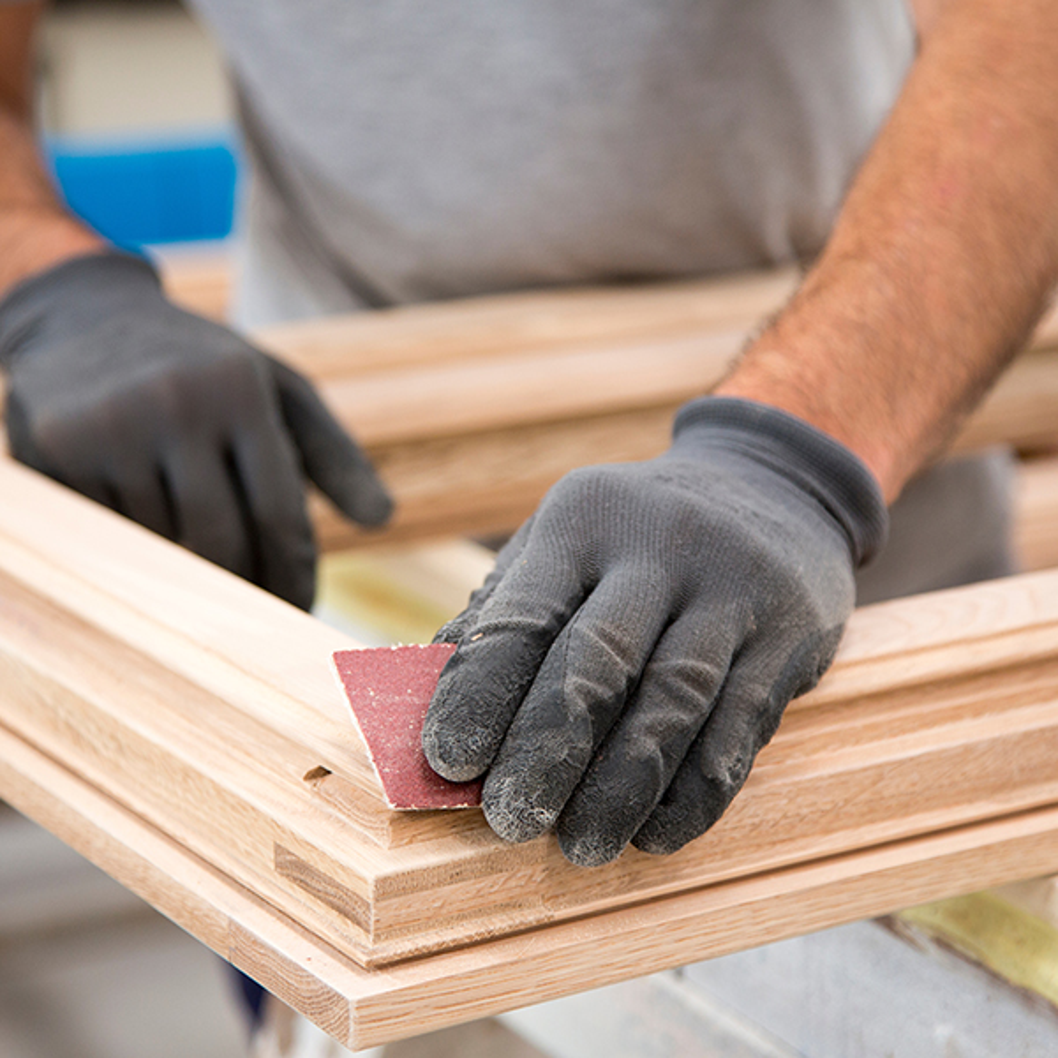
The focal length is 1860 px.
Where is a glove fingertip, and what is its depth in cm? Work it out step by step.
Location: (517, 810)
Endpoints: (484, 790), (551, 827)
Size in pixels = sqrt((551 - 484)^2 + (827 - 790)^2) = 77 px
Physical size ≈ 2.5 cm
Depth = focal length * physical size / size in pixels = 1860 * 2.5 / 77 = 60.4 cm
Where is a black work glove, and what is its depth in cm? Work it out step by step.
Location: (653, 630)
Endpoints: (487, 817), (829, 439)
Size in pixels = sqrt((829 - 487)^2 + (817 - 439)^2) = 510 px
Physical size ≈ 18.0 cm
Depth = focal length * physical size / size in pixels = 1860 * 18.0 / 510 = 65.6 cm
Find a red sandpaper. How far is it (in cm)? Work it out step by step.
Location: (401, 722)
Endpoints: (376, 649), (431, 806)
Size in pixels = sqrt((431 - 376)^2 + (806 - 649)^2) = 166 px
Physical size ≈ 5.6 cm
Depth = focal length * physical size / size in pixels = 1860 * 5.6 / 166 = 62.7 cm
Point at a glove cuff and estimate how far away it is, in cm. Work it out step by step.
Location: (794, 461)
Endpoints: (692, 401), (887, 521)
Size in pixels = sqrt((887 - 692)^2 + (521 - 401)^2) = 229 px
Physical size ≈ 9.3 cm
Depth = focal length * physical size / size in pixels = 1860 * 9.3 / 229 = 75.5 cm
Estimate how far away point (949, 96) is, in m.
0.858
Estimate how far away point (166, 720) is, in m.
0.706
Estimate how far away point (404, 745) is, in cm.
62.3
